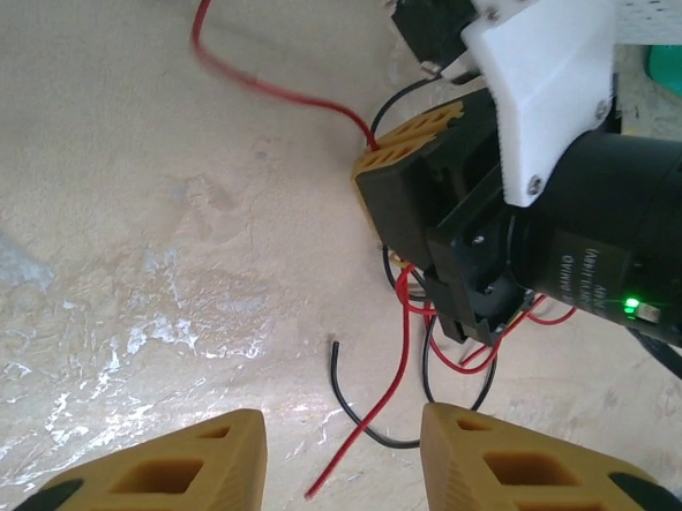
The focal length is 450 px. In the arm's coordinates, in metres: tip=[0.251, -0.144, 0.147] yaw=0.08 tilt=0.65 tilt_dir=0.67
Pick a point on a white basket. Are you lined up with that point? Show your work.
White basket: at (654, 15)
Spot straight below the gripper: (185, 308)
Error right in the image ~ 0.211 m
Error up in the image ~ 0.143 m
Image right, in the arm's axes = (cos(yaw), sin(yaw)) = (cos(0.08), sin(0.08)) = (0.997, 0.080)
Image up, in the arm's axes = (-sin(yaw), cos(yaw)) = (-0.080, 0.997)
Move = error right * image right + error up * image up = 0.211 * (0.997, 0.080) + 0.143 * (-0.080, 0.997) = (0.199, 0.159) m
Target = tip + move = (0.251, -0.144) + (0.199, 0.159) = (0.450, 0.015) m
Distance to move = sqrt(0.199**2 + 0.159**2) = 0.255 m
Lined up (within 0.02 m)? 0.255 >= 0.02, so no
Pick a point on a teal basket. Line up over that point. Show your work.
Teal basket: at (677, 67)
Spot straight below the gripper: (185, 308)
Error right in the image ~ 0.364 m
Error up in the image ~ 0.156 m
Image right, in the arm's axes = (cos(yaw), sin(yaw)) = (cos(0.08), sin(0.08)) = (0.997, 0.080)
Image up, in the arm's axes = (-sin(yaw), cos(yaw)) = (-0.080, 0.997)
Move = error right * image right + error up * image up = 0.364 * (0.997, 0.080) + 0.156 * (-0.080, 0.997) = (0.350, 0.185) m
Target = tip + move = (0.251, -0.144) + (0.350, 0.185) = (0.601, 0.041) m
Distance to move = sqrt(0.350**2 + 0.185**2) = 0.396 m
Already lined up (within 0.02 m)? 0.396 >= 0.02, so no
